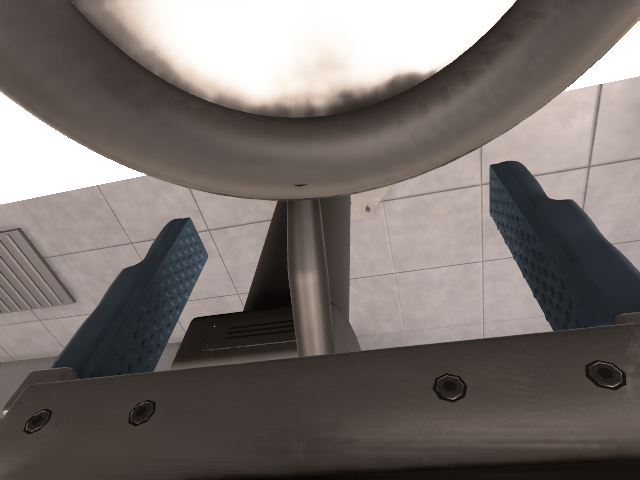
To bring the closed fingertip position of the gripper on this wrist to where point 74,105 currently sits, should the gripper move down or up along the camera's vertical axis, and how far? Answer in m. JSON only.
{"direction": "up", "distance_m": 0.046}

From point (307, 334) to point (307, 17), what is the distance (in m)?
0.150

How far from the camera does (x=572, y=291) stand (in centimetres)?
8.7

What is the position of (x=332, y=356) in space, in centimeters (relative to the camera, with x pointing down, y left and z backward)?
(2.0, -0.2, -6.9)

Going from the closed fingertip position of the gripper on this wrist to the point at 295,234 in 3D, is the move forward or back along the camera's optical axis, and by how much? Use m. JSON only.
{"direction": "forward", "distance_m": 0.025}

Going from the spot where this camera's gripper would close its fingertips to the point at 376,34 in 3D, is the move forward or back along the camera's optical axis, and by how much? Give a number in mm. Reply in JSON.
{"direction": "forward", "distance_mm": 38}

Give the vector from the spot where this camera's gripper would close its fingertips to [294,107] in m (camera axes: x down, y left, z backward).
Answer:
(-0.060, 0.019, -0.061)

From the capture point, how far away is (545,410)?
2.12 inches

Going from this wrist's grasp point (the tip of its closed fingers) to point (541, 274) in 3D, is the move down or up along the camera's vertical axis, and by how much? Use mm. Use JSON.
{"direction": "down", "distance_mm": 18}

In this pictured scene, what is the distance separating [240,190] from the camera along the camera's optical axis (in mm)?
173

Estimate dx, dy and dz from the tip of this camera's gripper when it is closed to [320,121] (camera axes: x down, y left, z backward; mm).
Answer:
(-52, 6, -58)

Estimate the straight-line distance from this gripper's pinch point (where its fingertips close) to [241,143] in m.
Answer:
0.072

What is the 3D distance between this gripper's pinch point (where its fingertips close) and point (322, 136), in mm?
63

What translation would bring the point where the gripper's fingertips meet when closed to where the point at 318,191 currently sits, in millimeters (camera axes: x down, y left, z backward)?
(-11, 6, -16)

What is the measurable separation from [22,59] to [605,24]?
216 mm

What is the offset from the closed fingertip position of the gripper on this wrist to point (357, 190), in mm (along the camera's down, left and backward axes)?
(-11, -10, -13)

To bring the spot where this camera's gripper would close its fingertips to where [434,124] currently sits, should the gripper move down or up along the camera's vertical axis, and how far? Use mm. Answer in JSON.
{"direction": "up", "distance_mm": 40}

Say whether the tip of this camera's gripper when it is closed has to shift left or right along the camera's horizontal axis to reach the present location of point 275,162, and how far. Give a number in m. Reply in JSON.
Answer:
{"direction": "left", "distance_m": 0.026}

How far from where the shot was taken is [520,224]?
0.112 metres
